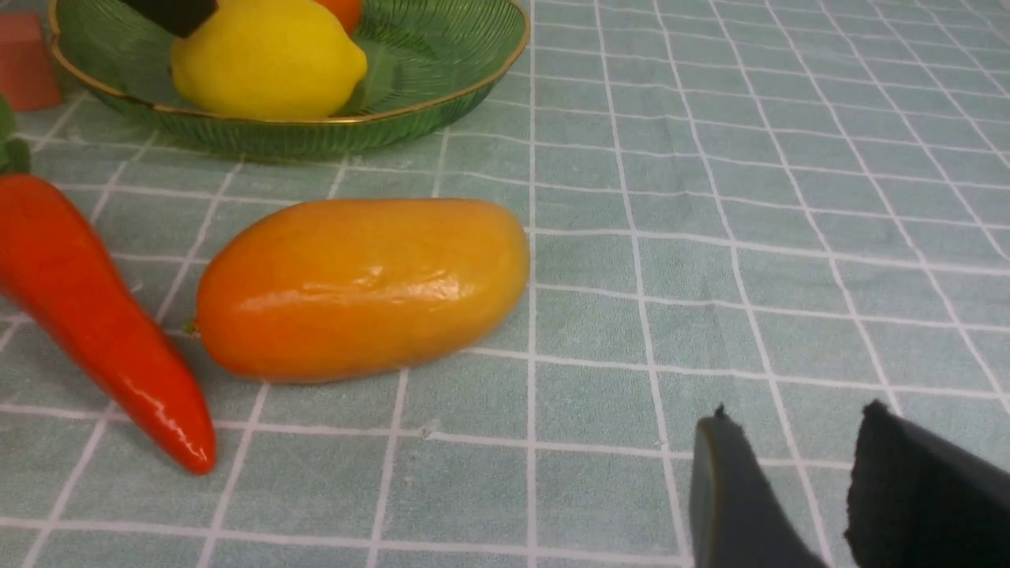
The mango has a width of 63 mm.
A ruler laid along the mango would read about 110 mm.
Measured in 3D, the distance from the carrot at x=95, y=315 to the mango at x=364, y=288 is 90 mm.
